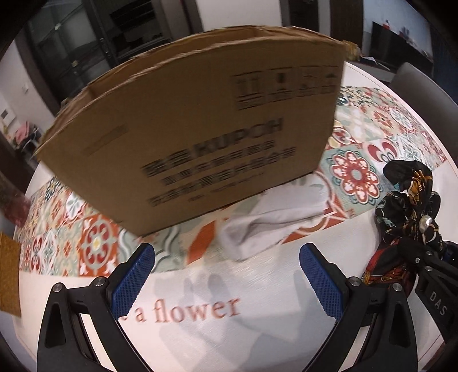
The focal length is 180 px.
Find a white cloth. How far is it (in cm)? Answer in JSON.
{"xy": [272, 220], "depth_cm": 16.2}
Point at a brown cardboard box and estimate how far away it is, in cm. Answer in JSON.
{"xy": [200, 137], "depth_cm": 10.5}
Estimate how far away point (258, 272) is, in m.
0.15
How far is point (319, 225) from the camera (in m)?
0.16
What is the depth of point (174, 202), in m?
0.15
